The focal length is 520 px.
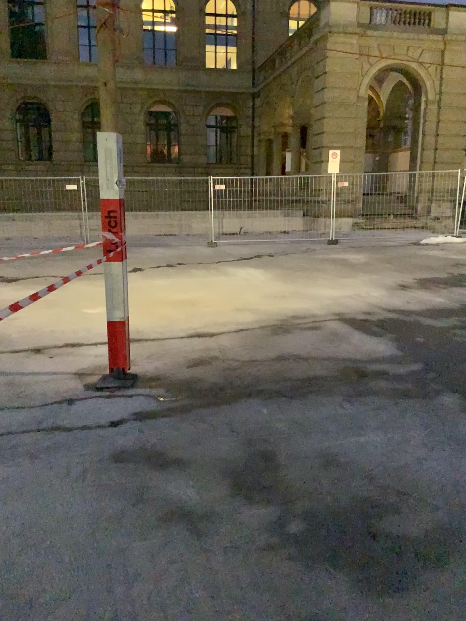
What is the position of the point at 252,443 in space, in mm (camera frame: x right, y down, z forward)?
(128, 877, 3221)

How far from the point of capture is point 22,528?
8.03ft

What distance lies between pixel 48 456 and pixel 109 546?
99cm

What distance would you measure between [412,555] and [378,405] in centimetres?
158

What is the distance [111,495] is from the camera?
2.70 m

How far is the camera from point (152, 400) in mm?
3941

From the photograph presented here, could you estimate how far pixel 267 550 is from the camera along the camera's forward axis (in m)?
2.25

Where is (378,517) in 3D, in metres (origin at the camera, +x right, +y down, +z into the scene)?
(0.70, 1.02, 2.46)

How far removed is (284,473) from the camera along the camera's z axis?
2871mm

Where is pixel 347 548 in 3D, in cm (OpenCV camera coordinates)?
(50, 107, 225)

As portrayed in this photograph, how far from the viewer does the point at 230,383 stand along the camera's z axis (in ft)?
14.0

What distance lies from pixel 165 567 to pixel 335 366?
8.97 ft

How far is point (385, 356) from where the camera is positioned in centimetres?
477

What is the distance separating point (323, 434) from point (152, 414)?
1.21m

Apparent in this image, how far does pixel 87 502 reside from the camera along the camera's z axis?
8.69 feet

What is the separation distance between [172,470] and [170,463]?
0.09 m

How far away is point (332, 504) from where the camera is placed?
8.42 feet
